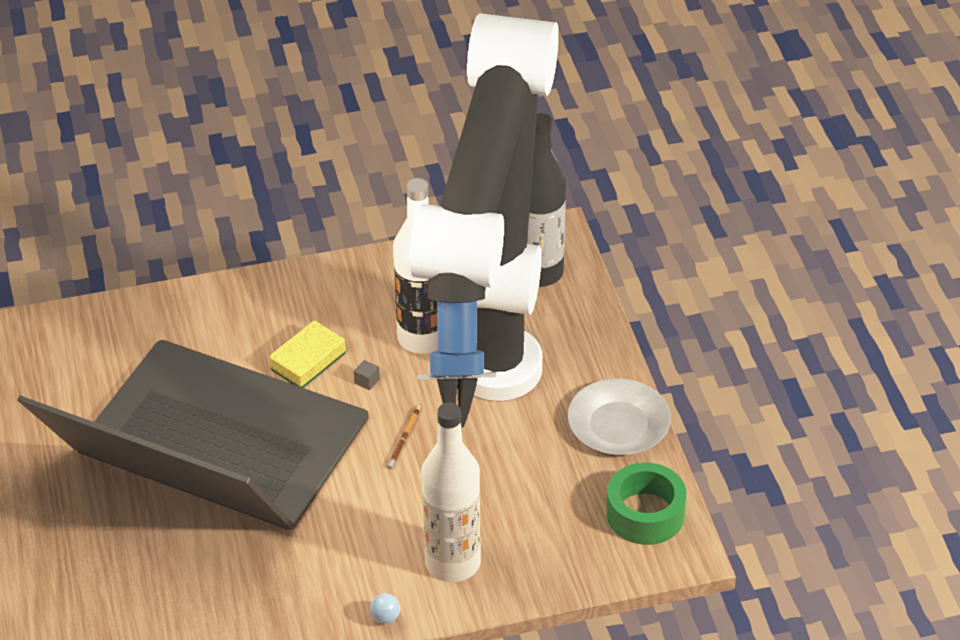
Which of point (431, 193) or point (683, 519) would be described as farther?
point (431, 193)

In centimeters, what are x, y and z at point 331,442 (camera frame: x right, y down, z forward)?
(-21.2, 17.4, 333.9)

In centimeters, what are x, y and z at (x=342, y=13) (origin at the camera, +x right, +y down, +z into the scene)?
(-29.5, -65.8, 503.1)

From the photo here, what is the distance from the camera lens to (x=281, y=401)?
3396mm

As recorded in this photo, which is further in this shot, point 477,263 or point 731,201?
point 731,201

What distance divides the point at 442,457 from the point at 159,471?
43.9 cm

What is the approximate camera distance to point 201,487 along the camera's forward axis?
3.206 metres

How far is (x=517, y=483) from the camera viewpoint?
3.298 metres

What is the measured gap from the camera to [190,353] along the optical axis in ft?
11.369

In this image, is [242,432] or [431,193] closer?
[242,432]

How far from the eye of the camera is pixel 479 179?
3.084m

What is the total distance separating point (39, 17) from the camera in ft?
16.498

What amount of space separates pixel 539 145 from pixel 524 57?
304 millimetres

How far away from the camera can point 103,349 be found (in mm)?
3489

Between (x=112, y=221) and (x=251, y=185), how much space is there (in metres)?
0.284

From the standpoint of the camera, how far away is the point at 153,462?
317.1cm

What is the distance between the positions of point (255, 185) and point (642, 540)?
5.508 feet
